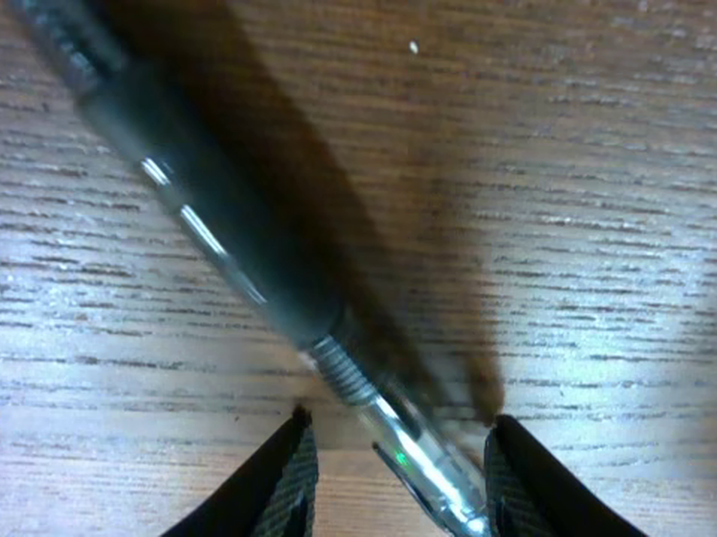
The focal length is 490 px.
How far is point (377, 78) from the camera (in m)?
0.061
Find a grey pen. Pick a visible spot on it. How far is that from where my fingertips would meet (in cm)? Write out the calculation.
Where the fingertips would meet: pixel (405, 441), depth ≈ 9.5 cm
Grey pen: pixel (130, 103), depth ≈ 5.6 cm
Forward = object depth - fingertip depth = 5.6 - 9.5 = -3.9 cm
Right of the fingertips ≈ -3.2 cm
Down from the fingertips ≈ -5.3 cm
Total distance = √(forward² + right² + down²) = √((-3.9)² + (-3.2)² + (-5.3)²) = 7.3 cm
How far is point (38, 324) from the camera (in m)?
0.079
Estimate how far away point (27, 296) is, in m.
0.076
